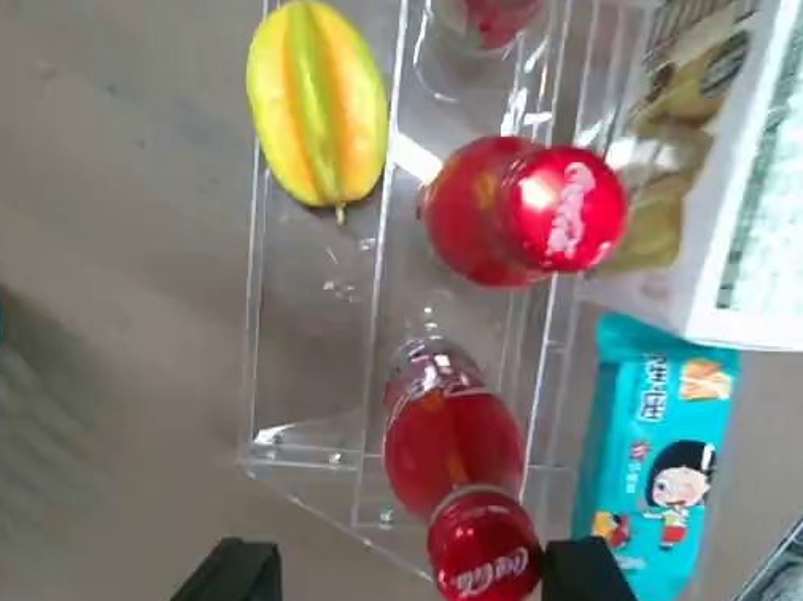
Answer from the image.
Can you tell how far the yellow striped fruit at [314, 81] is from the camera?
Around 303 mm.
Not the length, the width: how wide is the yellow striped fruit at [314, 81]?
Around 71 mm.
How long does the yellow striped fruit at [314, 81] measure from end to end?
Around 104 mm.
